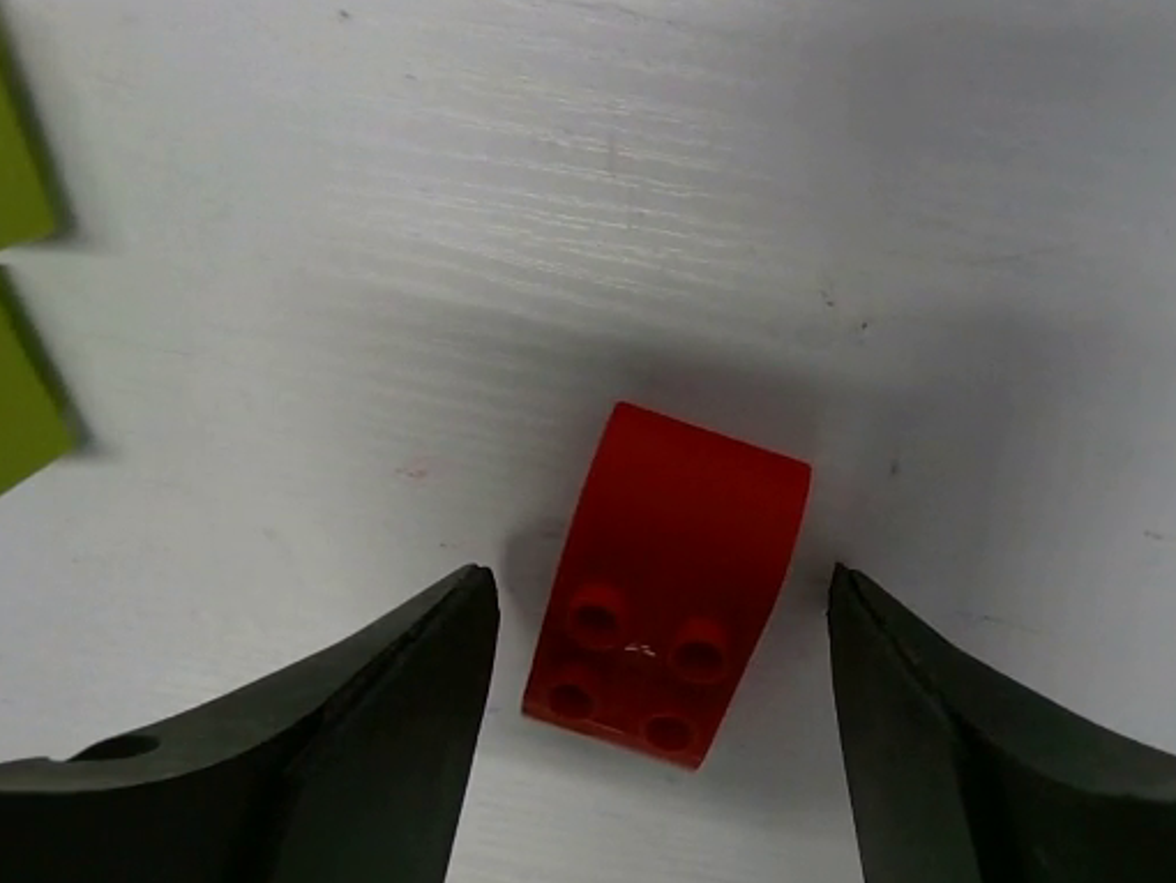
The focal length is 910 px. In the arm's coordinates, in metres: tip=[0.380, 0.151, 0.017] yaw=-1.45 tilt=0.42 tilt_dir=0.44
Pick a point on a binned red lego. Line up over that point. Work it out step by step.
Binned red lego: pixel (686, 524)
Going straight down, the gripper lands at: (661, 591)
Gap right in the picture ≈ 0.005 m
Gap up in the picture ≈ 0.019 m
Picture right, in the arm's axes = (cos(yaw), sin(yaw)) = (cos(-1.45), sin(-1.45)) = (0.121, -0.993)
Picture up, in the arm's axes = (-sin(yaw), cos(yaw)) = (0.993, 0.121)
Move = gap right × picture right + gap up × picture up = 0.005 × (0.121, -0.993) + 0.019 × (0.993, 0.121) = (0.019, -0.003) m
Goal = tip + move = (0.380, 0.151) + (0.019, -0.003) = (0.399, 0.148) m
Distance to move = √(0.019² + (-0.003)²) = 0.019 m
Lined up already (within 0.02 m)? 0.019 < 0.02, so yes
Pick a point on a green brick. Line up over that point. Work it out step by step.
Green brick: pixel (14, 429)
Going straight down, the gripper lands at: (661, 591)
Gap right in the picture ≈ -0.102 m
Gap up in the picture ≈ 0.026 m
Picture right, in the arm's axes = (cos(yaw), sin(yaw)) = (cos(-1.45), sin(-1.45)) = (0.121, -0.993)
Picture up, in the arm's axes = (-sin(yaw), cos(yaw)) = (0.993, 0.121)
Move = gap right × picture right + gap up × picture up = -0.102 × (0.121, -0.993) + 0.026 × (0.993, 0.121) = (0.013, 0.104) m
Goal = tip + move = (0.380, 0.151) + (0.013, 0.104) = (0.393, 0.255) m
Distance to move = √(0.013² + 0.104²) = 0.105 m
Lined up already (within 0.02 m)? 0.105 ≥ 0.02, so no
